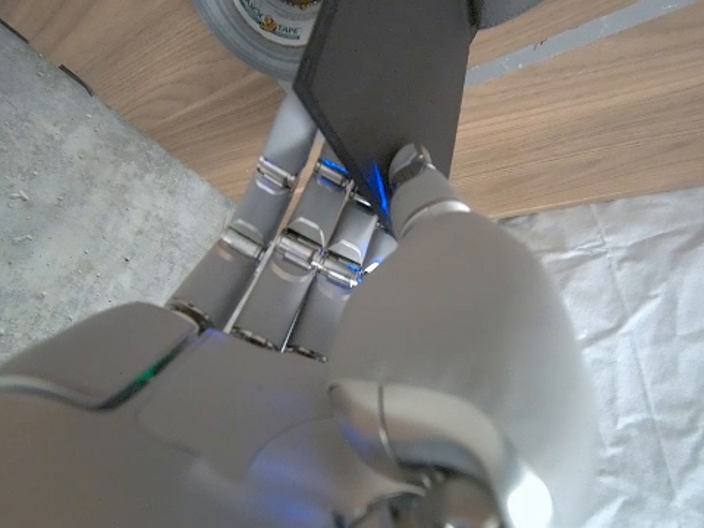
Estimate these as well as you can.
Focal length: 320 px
From the lens, point (x=693, y=342) is about 35.4cm away.
The 3D distance between point (x=228, y=132) and point (x=53, y=93) comes to 17.8cm.
Along the camera's viewing axis, point (x=228, y=132) is 41.6cm out.
The distance from the camera to point (x=665, y=440) is 33.7cm.
